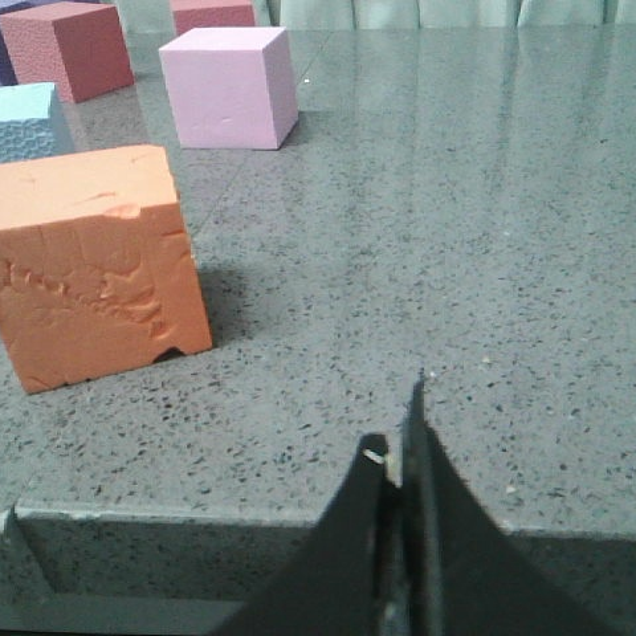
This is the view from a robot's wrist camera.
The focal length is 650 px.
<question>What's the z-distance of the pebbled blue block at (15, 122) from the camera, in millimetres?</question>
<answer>284 mm</answer>
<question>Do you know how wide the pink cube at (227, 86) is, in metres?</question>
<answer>0.084 m</answer>
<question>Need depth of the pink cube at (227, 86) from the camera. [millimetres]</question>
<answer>390 mm</answer>
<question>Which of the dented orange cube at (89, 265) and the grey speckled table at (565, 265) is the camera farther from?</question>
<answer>the grey speckled table</answer>
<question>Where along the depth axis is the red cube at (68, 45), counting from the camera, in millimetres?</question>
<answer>488 mm</answer>
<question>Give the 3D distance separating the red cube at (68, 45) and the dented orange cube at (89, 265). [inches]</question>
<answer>14.3 in</answer>
